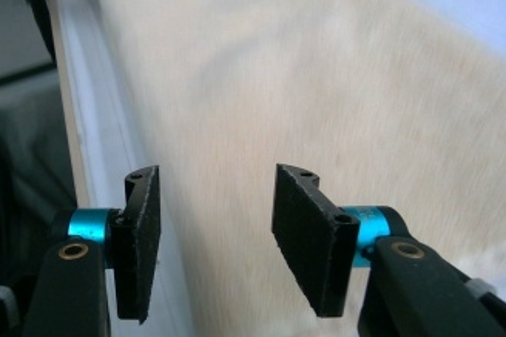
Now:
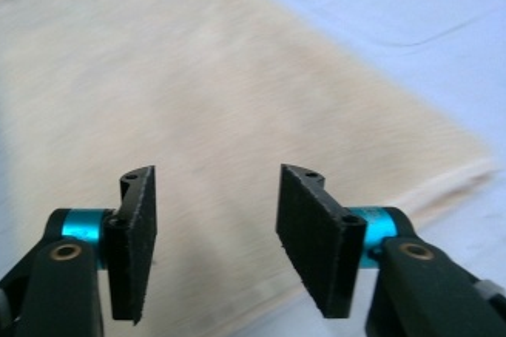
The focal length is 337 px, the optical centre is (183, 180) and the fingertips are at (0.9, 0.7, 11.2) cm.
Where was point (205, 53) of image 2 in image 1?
[335, 46]
